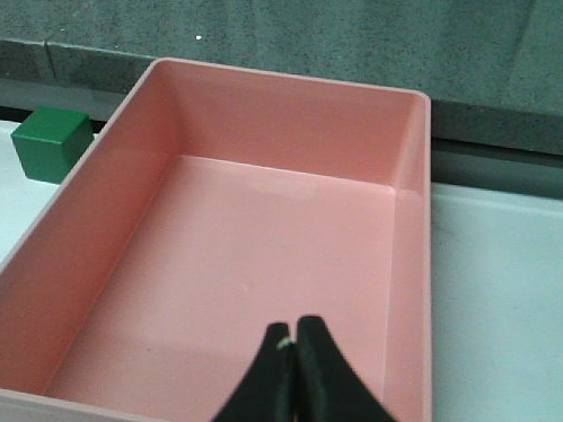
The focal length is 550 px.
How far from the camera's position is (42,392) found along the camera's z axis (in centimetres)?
36.2

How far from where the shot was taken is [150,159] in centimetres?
49.0

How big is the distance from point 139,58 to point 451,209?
0.32 metres

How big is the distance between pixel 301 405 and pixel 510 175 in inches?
19.35

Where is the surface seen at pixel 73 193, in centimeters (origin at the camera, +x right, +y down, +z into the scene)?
(-13.7, -1.2, 37.2)

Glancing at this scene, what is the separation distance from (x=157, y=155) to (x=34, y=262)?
7.38 inches

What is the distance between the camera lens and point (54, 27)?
0.53 metres

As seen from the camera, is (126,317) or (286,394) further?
(126,317)

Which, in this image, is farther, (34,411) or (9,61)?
(9,61)

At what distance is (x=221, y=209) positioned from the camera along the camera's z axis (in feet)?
1.63

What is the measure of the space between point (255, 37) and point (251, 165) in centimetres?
12.4

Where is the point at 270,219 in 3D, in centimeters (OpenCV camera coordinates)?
(-1.0, 0.7, 48.9)

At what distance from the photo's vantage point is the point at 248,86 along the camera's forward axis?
48.6cm

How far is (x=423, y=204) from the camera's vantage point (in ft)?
1.23

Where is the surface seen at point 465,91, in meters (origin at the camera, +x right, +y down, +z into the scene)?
(0.161, -0.104, 0.485)

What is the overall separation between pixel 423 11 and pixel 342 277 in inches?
13.07

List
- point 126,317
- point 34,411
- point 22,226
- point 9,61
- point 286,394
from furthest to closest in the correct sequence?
point 9,61
point 22,226
point 126,317
point 34,411
point 286,394

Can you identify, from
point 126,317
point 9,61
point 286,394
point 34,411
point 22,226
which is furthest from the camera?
point 9,61

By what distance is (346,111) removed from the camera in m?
0.48

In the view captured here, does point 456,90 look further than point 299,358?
Yes

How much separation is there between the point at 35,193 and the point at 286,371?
47.2 centimetres

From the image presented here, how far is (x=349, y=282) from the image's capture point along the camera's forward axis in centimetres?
44.2

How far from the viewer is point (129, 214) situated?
0.46 metres
